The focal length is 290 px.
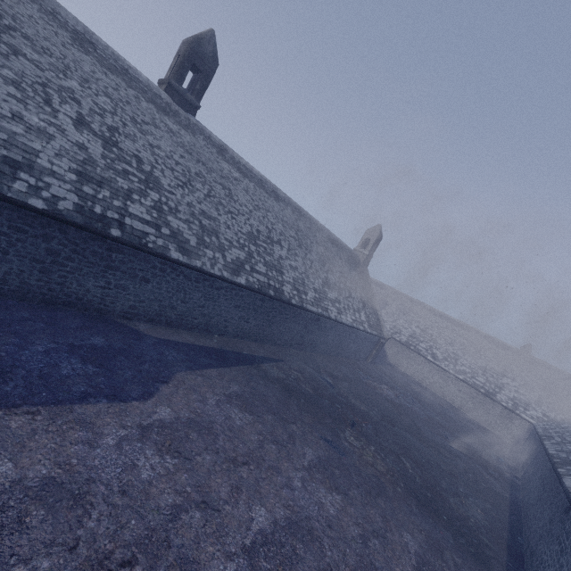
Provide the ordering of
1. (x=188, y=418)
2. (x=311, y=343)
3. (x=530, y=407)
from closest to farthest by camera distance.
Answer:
(x=188, y=418) < (x=311, y=343) < (x=530, y=407)

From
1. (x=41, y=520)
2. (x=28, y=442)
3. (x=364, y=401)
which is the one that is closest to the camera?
(x=41, y=520)

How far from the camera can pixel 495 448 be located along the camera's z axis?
22750mm

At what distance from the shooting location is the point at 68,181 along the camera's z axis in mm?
8641

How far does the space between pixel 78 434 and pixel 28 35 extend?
1259 centimetres

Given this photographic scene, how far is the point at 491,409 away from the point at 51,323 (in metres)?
36.3

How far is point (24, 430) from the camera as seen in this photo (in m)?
5.15

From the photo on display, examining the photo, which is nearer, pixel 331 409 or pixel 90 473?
pixel 90 473

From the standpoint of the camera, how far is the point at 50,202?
8.03 m

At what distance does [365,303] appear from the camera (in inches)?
1072

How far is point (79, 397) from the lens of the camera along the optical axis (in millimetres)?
6441

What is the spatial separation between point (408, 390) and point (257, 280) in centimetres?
1945

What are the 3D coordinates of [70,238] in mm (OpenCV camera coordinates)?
(-6488, -1416, 8633)

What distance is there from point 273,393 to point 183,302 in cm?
532

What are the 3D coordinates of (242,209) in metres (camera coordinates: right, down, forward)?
(-2.44, -4.30, 16.09)

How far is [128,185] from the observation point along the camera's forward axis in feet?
33.9

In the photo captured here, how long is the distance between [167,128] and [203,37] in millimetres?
5193

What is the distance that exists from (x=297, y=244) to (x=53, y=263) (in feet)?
46.1

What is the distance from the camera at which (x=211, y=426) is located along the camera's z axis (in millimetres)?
7828

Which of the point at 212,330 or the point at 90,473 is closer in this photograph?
the point at 90,473

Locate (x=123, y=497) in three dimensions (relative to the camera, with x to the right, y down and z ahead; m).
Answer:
(-2.82, 3.69, 4.98)

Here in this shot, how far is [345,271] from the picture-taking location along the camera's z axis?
25.9 meters

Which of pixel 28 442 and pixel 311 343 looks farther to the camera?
pixel 311 343
